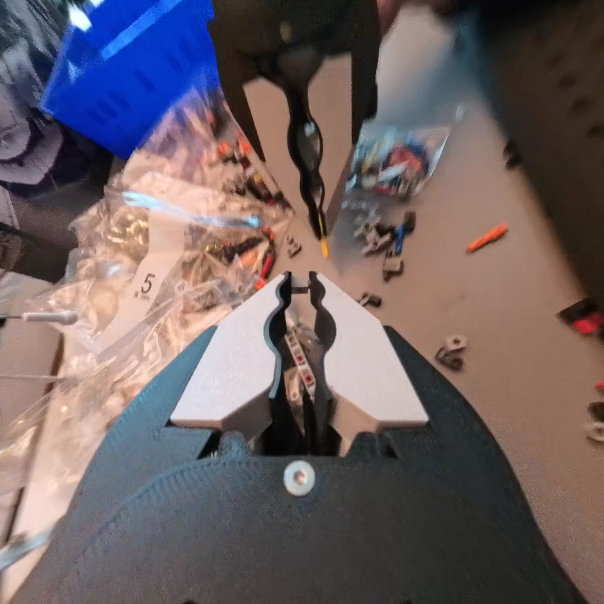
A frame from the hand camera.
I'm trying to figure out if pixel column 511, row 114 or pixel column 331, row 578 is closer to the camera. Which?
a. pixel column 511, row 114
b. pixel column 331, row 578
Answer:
b
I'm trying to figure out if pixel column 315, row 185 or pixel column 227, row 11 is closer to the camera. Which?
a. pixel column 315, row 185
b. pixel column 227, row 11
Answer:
b
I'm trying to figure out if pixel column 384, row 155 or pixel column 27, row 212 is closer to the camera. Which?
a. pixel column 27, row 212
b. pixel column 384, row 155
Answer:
b
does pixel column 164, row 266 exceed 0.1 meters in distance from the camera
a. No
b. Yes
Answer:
b
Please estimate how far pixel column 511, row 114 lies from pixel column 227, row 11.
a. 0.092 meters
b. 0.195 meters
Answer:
b
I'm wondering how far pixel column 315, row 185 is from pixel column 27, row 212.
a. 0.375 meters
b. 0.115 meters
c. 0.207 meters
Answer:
a
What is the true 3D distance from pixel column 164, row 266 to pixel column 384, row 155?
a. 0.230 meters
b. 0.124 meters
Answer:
a
